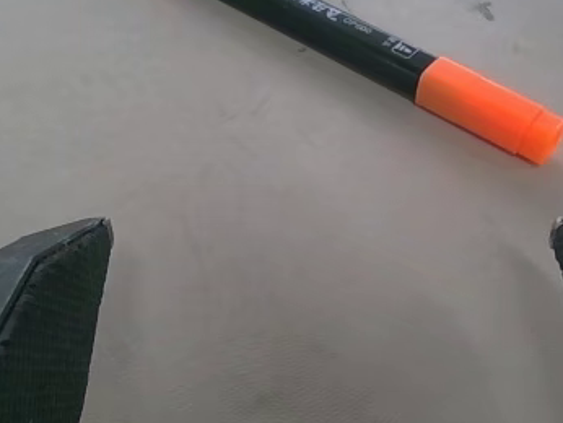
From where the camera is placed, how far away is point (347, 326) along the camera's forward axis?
11.4 centimetres

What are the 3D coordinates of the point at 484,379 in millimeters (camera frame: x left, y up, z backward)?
(-33, -28, -107)

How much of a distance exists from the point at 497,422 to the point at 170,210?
7.1 centimetres

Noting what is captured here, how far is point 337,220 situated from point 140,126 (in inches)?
1.99

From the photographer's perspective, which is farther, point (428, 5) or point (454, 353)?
point (428, 5)

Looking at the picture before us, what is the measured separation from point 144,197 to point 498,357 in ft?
0.24

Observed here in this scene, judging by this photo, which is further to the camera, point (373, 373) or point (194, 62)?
point (194, 62)

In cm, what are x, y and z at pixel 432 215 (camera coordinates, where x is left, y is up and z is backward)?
(-3.0, -0.1, -12.9)

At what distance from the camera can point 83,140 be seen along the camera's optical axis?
0.466ft

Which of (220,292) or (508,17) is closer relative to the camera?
(220,292)

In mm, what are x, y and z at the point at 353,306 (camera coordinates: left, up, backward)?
(-13, -17, -116)

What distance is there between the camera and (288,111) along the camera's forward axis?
0.486ft

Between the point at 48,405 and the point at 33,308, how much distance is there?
1.2 centimetres

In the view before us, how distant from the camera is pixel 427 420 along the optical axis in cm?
10.4

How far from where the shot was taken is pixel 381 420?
0.341 ft

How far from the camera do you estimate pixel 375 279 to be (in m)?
0.12

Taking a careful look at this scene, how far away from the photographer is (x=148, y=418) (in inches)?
4.08

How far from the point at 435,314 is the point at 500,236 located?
0.075ft

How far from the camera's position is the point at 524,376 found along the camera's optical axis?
0.350ft

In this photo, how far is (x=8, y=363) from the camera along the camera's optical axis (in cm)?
6.5

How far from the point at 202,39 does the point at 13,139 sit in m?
0.05
